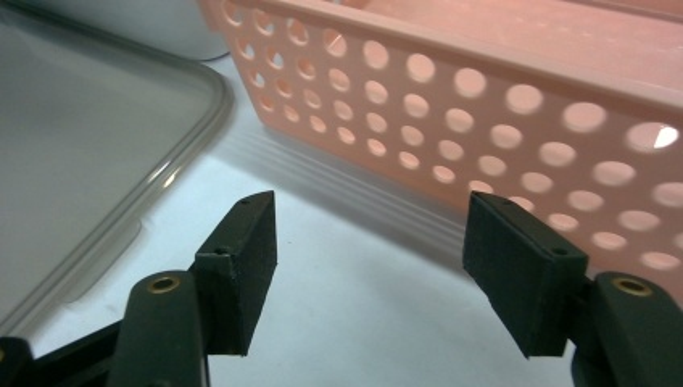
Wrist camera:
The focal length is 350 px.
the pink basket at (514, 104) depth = 9.6 centimeters
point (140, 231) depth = 16.1 centimeters
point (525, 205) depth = 12.7 centimeters
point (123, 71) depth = 22.7 centimeters
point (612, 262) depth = 12.5 centimeters
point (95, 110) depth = 20.8 centimeters
